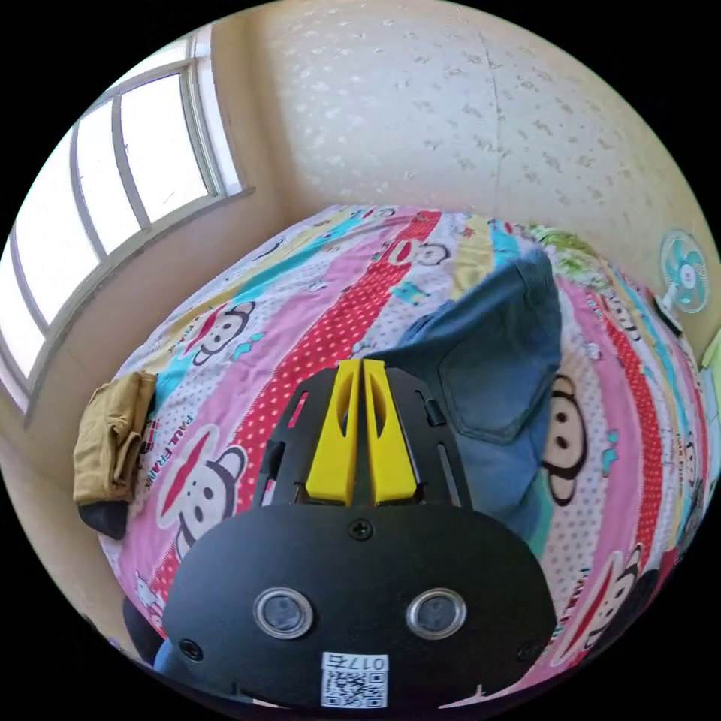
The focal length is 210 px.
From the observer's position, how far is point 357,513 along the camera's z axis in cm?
5.0
